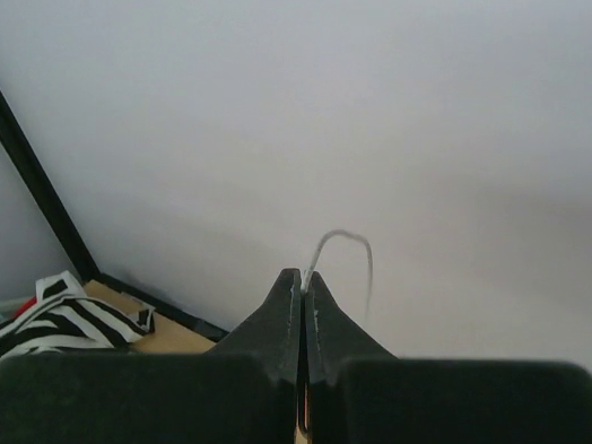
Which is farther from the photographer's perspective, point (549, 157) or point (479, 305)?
point (479, 305)

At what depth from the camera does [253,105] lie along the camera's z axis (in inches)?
17.13

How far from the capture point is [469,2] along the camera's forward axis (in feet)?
0.913

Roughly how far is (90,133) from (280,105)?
1.182ft

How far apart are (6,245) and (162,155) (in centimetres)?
45.3

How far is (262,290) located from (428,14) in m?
0.439

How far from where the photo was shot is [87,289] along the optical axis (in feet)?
3.054

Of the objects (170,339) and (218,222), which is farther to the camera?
(170,339)

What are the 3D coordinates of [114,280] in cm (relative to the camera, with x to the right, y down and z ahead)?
(-37.8, 12.3, 93.8)

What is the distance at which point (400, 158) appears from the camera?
14.79 inches

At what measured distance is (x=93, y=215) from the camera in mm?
813

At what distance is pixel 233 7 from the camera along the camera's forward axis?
381mm

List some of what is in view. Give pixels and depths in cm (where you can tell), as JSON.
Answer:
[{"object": "thin white curly wire", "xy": [339, 233]}, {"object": "striped cloth", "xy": [54, 310], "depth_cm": 69.0}]

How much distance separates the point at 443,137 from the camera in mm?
342

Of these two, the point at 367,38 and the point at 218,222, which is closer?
the point at 367,38

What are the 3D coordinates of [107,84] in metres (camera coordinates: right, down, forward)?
(-0.229, -0.168, 0.549)

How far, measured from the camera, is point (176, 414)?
31mm

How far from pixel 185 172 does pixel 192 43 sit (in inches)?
6.98
